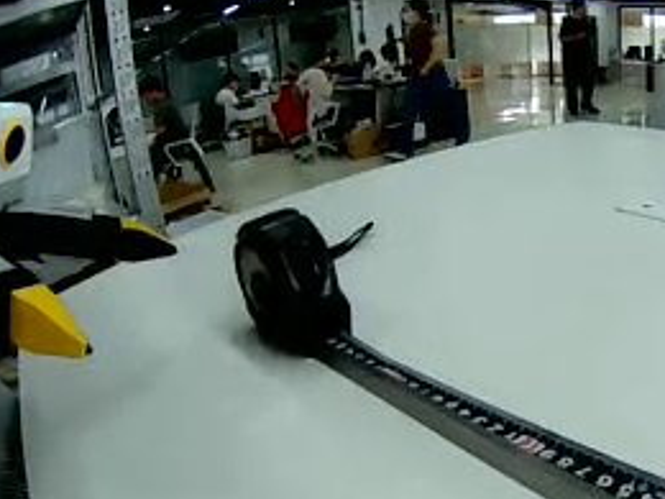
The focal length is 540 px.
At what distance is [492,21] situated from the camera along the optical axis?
5.789m

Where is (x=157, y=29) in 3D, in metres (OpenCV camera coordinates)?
(-2.364, -2.804, 6.275)

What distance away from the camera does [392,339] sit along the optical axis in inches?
13.94

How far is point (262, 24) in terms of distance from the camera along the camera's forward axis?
21.018ft

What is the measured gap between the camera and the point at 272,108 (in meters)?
5.517

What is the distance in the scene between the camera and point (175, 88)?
6236 millimetres

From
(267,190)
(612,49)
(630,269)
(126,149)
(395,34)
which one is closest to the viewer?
(630,269)

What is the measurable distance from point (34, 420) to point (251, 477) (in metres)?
0.217

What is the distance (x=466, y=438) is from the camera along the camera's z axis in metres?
0.237

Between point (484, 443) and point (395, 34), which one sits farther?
point (395, 34)

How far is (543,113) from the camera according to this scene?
530.3 cm

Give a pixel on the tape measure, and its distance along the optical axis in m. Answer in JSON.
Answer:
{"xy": [290, 277], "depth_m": 0.346}

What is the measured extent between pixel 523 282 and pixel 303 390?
19.0 centimetres

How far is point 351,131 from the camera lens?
5058mm

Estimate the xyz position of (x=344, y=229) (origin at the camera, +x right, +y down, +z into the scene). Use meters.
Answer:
(0.012, -0.023, 0.604)

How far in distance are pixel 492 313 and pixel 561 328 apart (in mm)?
53

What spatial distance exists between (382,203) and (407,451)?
45.4 centimetres

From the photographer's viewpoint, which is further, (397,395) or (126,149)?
(126,149)
